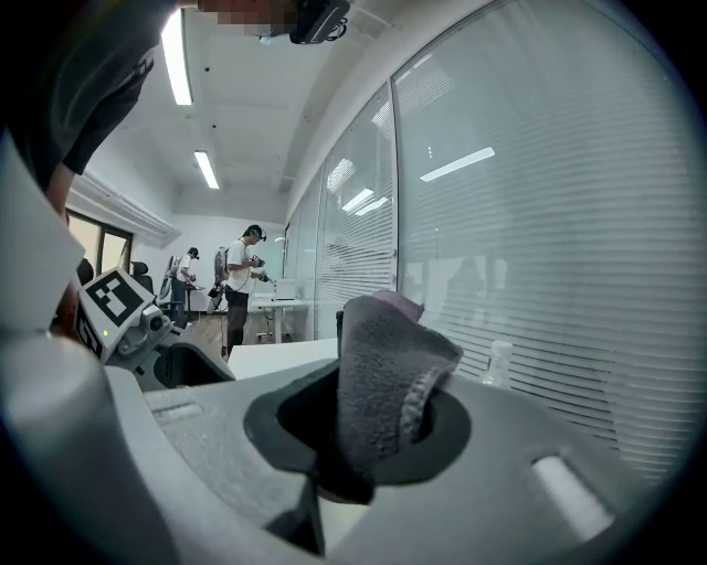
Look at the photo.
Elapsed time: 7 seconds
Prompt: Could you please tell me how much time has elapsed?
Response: 7 seconds

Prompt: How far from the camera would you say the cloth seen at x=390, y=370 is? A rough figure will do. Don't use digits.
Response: Nine centimetres

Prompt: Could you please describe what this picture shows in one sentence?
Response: A wide-angle view from a grey gripper holding a piece of fabric in a bright room with glass partitions and blinds, with people wearing headgear standing at tables in the background.

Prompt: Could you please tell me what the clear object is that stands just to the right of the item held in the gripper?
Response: A clear bottle

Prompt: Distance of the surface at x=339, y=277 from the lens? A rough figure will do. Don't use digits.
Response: One hundred seventeen centimetres

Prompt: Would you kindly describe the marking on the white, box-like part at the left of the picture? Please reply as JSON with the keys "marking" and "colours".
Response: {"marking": "square, blocky fiducial-style marker", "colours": ["black", "white"]}

